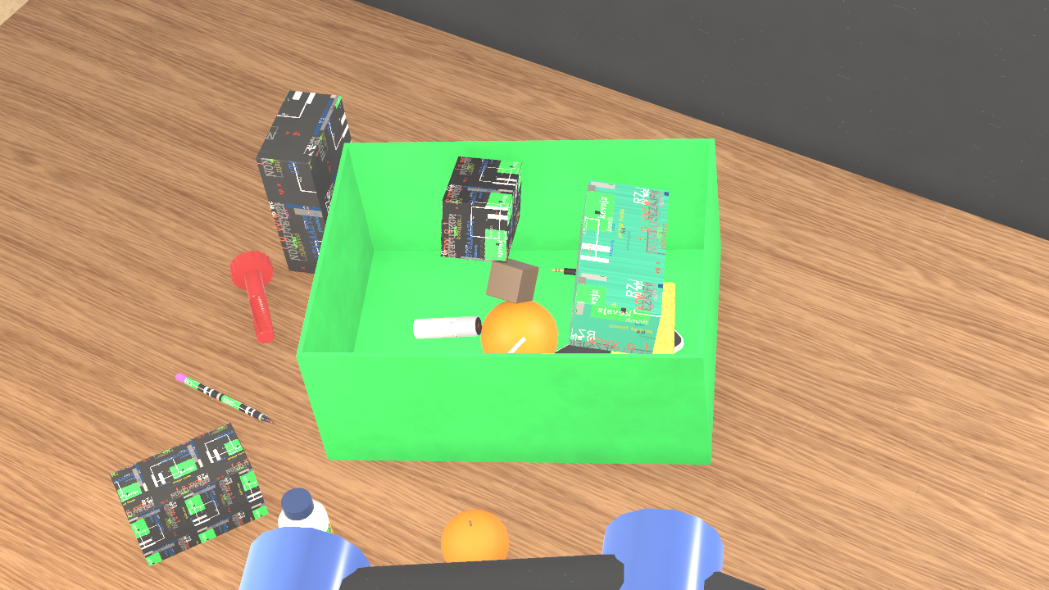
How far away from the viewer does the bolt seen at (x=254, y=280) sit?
It's about 2.23 m away.
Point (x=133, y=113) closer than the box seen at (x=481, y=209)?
No.
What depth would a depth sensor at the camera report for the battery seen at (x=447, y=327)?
Roughly 2.09 m from the viewpoint.
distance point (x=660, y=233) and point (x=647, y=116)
It comes to 0.35 m.
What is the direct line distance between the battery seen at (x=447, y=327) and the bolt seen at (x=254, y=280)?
Somewhere around 0.26 m.
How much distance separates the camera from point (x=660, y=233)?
Estimated at 2.07 m.
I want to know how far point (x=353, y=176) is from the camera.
Around 2.18 m.
